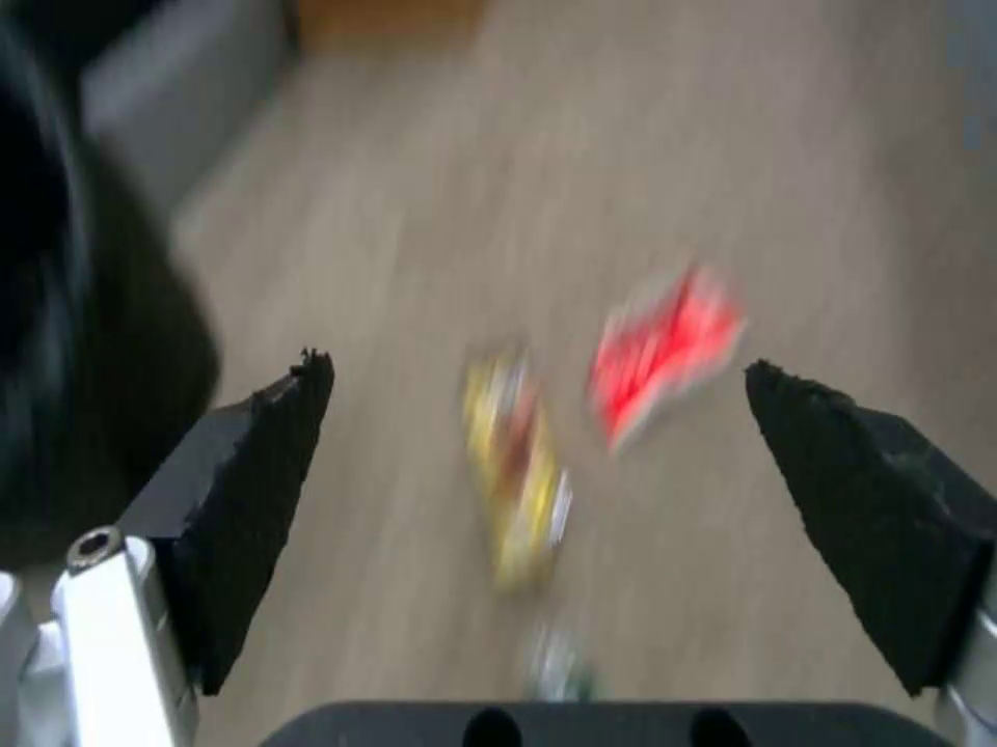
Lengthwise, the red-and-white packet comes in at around 163 mm.
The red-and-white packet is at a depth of 489 mm.
